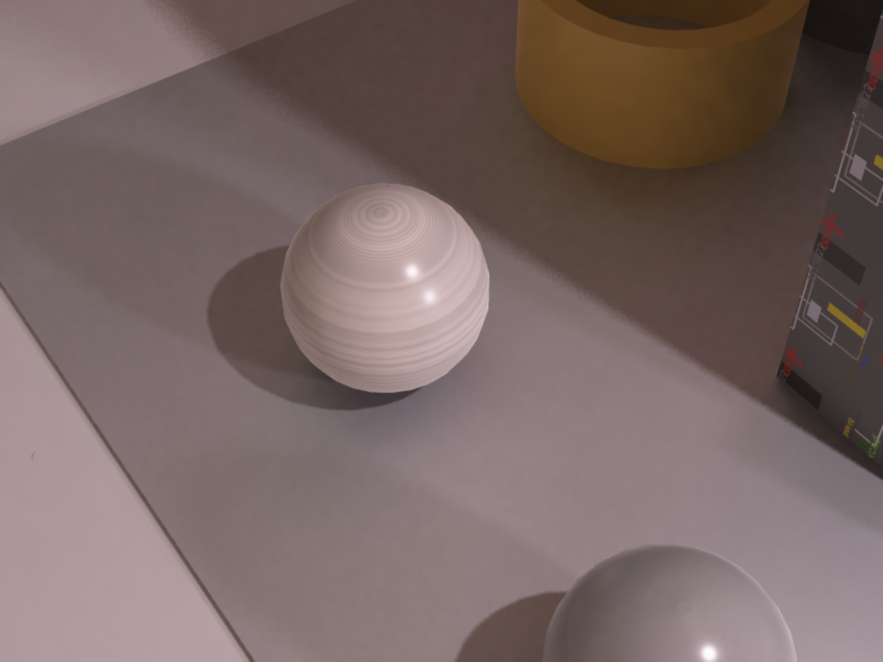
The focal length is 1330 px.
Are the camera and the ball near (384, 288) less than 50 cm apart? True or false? True
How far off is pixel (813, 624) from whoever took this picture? From the look of it, pixel (813, 624) is 32.6 cm from the camera.
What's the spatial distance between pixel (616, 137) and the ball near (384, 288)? The segment joining pixel (616, 137) and the ball near (384, 288) has a length of 13.0 cm.
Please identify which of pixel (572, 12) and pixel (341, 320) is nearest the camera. Of pixel (572, 12) and pixel (341, 320), the camera is closer to pixel (341, 320).
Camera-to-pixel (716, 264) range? The camera's distance to pixel (716, 264) comes out to 40.7 cm.
